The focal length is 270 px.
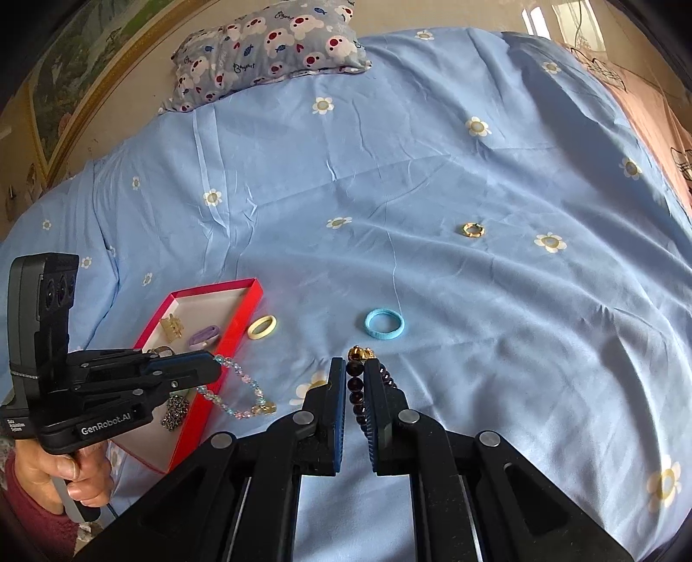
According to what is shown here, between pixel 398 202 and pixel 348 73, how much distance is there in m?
0.339

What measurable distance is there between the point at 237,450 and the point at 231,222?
57.5 centimetres

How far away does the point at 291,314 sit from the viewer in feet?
1.042

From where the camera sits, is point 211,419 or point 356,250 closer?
point 211,419

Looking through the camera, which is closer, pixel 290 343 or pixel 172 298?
pixel 290 343

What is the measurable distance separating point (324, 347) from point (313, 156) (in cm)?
42.0

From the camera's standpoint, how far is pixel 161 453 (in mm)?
200

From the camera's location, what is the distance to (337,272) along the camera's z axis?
330 mm

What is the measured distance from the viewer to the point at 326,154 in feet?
1.615

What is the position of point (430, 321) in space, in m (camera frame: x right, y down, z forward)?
(0.074, 0.024, 0.242)

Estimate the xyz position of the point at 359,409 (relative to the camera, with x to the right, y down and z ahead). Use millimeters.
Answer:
(4, 55, 121)

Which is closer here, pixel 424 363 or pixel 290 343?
pixel 424 363

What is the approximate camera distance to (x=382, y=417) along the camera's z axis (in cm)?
8.2

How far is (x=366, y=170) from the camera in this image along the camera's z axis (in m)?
0.473

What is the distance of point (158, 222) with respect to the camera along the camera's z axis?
57.2 cm

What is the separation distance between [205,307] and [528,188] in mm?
586

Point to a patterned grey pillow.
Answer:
(268, 48)

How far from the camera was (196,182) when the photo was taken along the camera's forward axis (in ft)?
1.700
